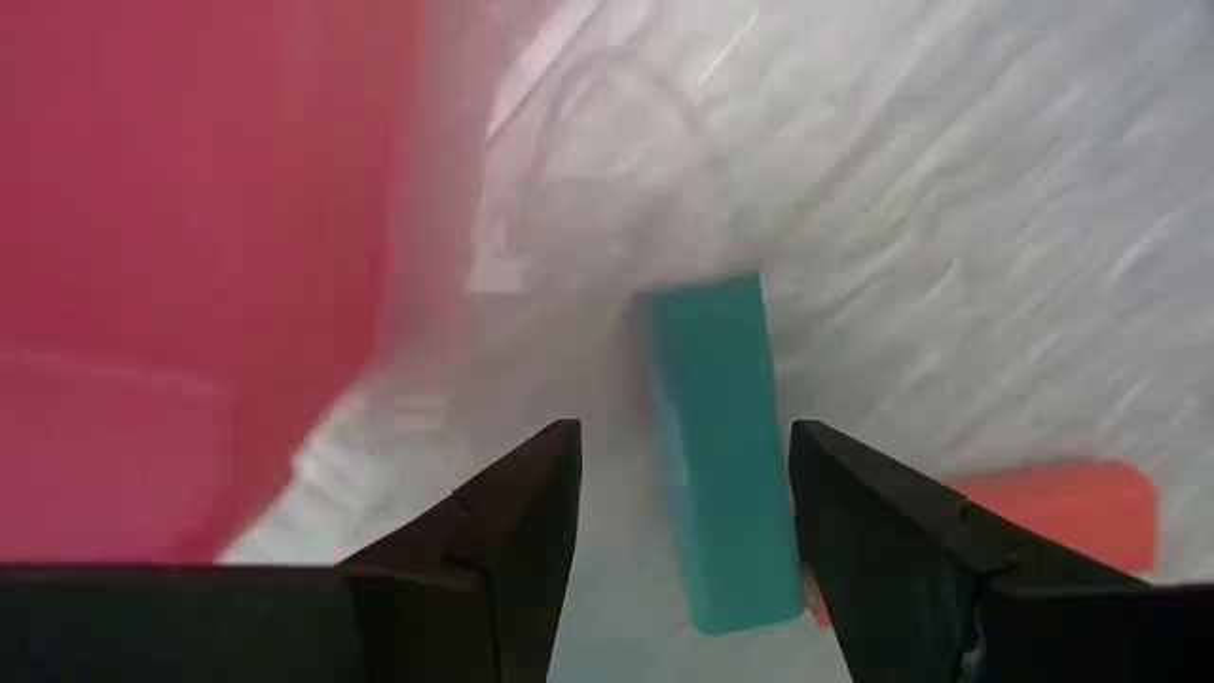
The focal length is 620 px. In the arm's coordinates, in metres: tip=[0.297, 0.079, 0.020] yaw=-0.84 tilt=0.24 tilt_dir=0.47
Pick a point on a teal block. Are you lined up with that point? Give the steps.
Teal block: pixel (721, 446)
Where the gripper would land: (654, 426)
Gap right in the image ≈ 0.013 m
Gap up in the image ≈ -0.004 m
Image right, in the arm's axes = (cos(yaw), sin(yaw)) = (cos(-0.84), sin(-0.84)) = (0.667, -0.745)
Image up, in the arm's axes = (-sin(yaw), cos(yaw)) = (0.745, 0.667)
Move = gap right × image right + gap up × image up = 0.013 × (0.667, -0.745) + (-0.004) × (0.745, 0.667) = (0.006, -0.012) m
Target = tip + move = (0.297, 0.079) + (0.006, -0.012) = (0.303, 0.067) m
Distance to move = √(0.006² + (-0.012)²) = 0.013 m
Lined up (within 0.02 m)? 0.013 < 0.02, so yes
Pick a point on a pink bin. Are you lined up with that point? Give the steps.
Pink bin: pixel (190, 247)
Where the gripper would land: (654, 426)
Gap right in the image ≈ -0.094 m
Gap up in the image ≈ 0.037 m
Image right, in the arm's axes = (cos(yaw), sin(yaw)) = (cos(-0.84), sin(-0.84)) = (0.667, -0.745)
Image up, in the arm's axes = (-sin(yaw), cos(yaw)) = (0.745, 0.667)
Move = gap right × image right + gap up × image up = -0.094 × (0.667, -0.745) + 0.037 × (0.745, 0.667) = (-0.035, 0.095) m
Target = tip + move = (0.297, 0.079) + (-0.035, 0.095) = (0.262, 0.174) m
Distance to move = √((-0.035)² + 0.095²) = 0.101 m
Lined up (within 0.02 m)? 0.101 ≥ 0.02, so no
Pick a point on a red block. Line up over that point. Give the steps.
Red block: pixel (1063, 513)
Where the gripper would land: (654, 426)
Gap right in the image ≈ 0.089 m
Gap up in the image ≈ -0.019 m
Image right, in the arm's axes = (cos(yaw), sin(yaw)) = (cos(-0.84), sin(-0.84)) = (0.667, -0.745)
Image up, in the arm's axes = (-sin(yaw), cos(yaw)) = (0.745, 0.667)
Move = gap right × image right + gap up × image up = 0.089 × (0.667, -0.745) + (-0.019) × (0.745, 0.667) = (0.045, -0.079) m
Target = tip + move = (0.297, 0.079) + (0.045, -0.079) = (0.342, 0.000) m
Distance to move = √(0.045² + (-0.079)²) = 0.091 m
Lined up to begin with (within 0.02 m)? 0.091 ≥ 0.02, so no
